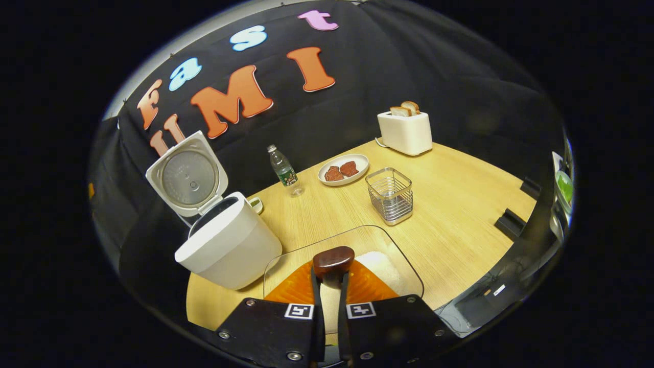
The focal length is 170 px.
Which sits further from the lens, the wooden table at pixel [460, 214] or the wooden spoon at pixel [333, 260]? wooden table
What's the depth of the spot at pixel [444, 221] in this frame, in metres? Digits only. 0.261
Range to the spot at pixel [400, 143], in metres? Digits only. 0.518
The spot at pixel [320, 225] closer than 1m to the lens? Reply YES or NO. YES.
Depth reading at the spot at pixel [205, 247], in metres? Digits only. 0.208
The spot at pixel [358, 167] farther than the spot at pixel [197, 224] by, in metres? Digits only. 0.235
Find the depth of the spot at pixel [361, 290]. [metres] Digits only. 0.086
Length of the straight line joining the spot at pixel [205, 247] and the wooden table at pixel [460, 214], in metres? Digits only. 0.499
